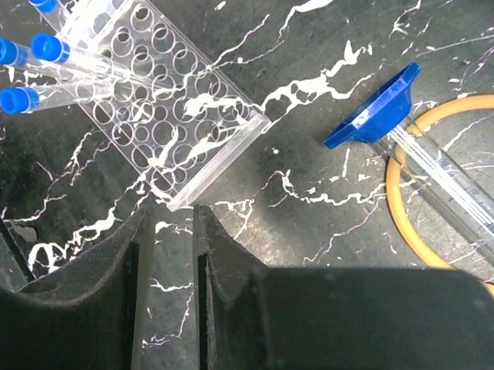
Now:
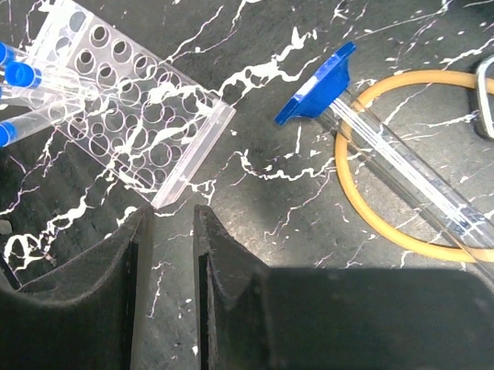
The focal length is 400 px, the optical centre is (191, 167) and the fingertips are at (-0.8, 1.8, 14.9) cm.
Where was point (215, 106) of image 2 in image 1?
[254, 116]
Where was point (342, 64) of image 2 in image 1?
[407, 91]
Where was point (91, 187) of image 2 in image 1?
[120, 199]
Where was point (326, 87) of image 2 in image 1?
[387, 114]
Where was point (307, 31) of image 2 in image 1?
[361, 46]
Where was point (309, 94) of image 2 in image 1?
[369, 121]
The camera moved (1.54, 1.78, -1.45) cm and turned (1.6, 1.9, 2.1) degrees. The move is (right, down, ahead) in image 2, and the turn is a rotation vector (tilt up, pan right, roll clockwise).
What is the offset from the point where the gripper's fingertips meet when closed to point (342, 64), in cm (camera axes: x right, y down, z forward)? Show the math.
Match in image 1: (407, 91)
Lens distortion: small
With the camera's turn undone = (407, 91) rotated by (-1.6, -1.9, -2.1) degrees = (386, 96)
Shift in x = 386 - 342 = 44 px
Pixels from centre = 386 - 191 = 195 px
Depth = (focal length * move right - pixels from centre * move ahead) / shift = (400 * 1.54 - 195 * (-1.45)) / 44 = (616 - (-282.75)) / 44 = 898.75 / 44 = 20.4 cm
Right of the camera = (x - centre x) * depth / focal length = (342 - 191) * 20.4 / 400 = 7.7 cm
Down from the camera = (y - centre y) * depth / focal length = (64 - 167) * 20.4 / 400 = -5.3 cm
From the fingertips = (right, down, depth) - fingertips = (7.7, -5.3, 20.4) - (-0.8, 1.8, 14.9) = (8.5, -7.1, 5.5) cm
If I closed now, would that point be between the fingertips? no
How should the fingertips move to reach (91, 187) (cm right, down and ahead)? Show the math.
Match in image 1: (120, 199)
Lens distortion: small
With the camera's turn undone = (120, 199) rotated by (-1.6, -1.9, -2.1) degrees = (107, 213)
Shift in y = 213 - 187 = 26 px
Pixels from centre = 213 - 167 = 46 px
Depth = (focal length * move down - pixels from centre * move ahead) / shift = (400 * 1.78 - 46 * (-1.45)) / 26 = (712 - (-66.7)) / 26 = 778.7 / 26 = 30.0 cm
Right of the camera = (x - centre x) * depth / focal length = (91 - 191) * 30.0 / 400 = -7.5 cm
Down from the camera = (y - centre y) * depth / focal length = (187 - 167) * 30.0 / 400 = 1.5 cm
From the fingertips = (right, down, depth) - fingertips = (-7.5, 1.5, 30.0) - (-0.8, 1.8, 14.9) = (-6.7, -0.3, 15.1) cm
If I closed now, would that point be between the fingertips? no
